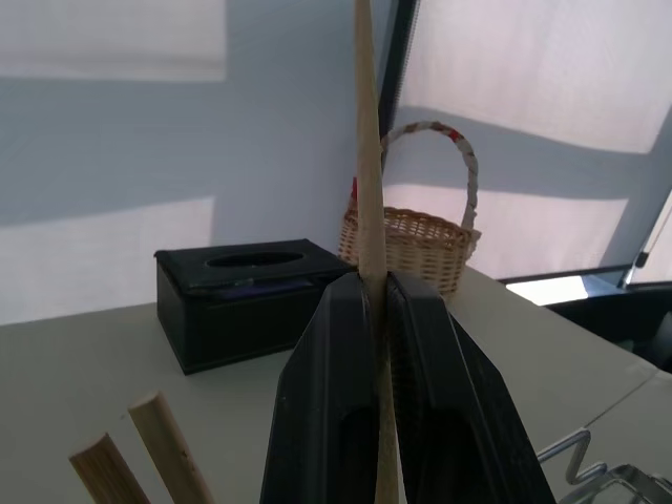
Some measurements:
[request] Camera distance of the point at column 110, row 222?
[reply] I'd estimate 615mm.
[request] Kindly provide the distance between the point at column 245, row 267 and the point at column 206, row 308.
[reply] They're about 66mm apart.
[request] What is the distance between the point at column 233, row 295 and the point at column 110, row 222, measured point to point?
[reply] Looks like 328mm.
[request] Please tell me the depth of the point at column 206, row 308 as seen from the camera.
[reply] The depth is 395mm.
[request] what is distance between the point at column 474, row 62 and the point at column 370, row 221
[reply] Estimated: 847mm.
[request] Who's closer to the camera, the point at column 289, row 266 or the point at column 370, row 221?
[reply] The point at column 370, row 221, by the look of it.
